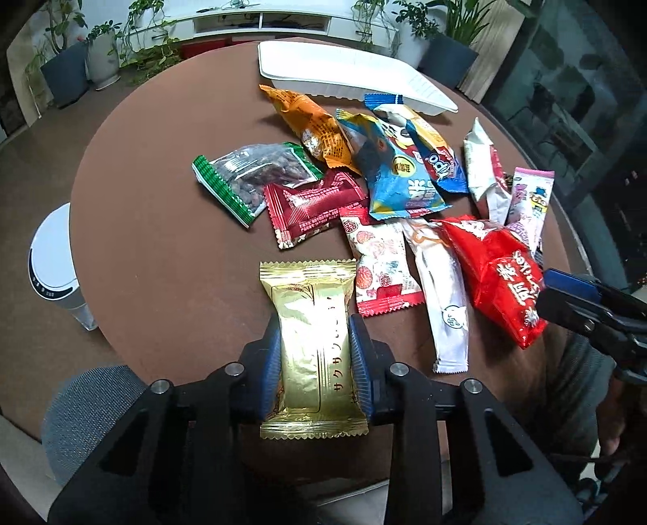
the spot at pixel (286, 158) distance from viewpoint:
161 mm
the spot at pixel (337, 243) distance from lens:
158 mm
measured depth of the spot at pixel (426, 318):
145 mm
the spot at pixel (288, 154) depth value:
163 mm
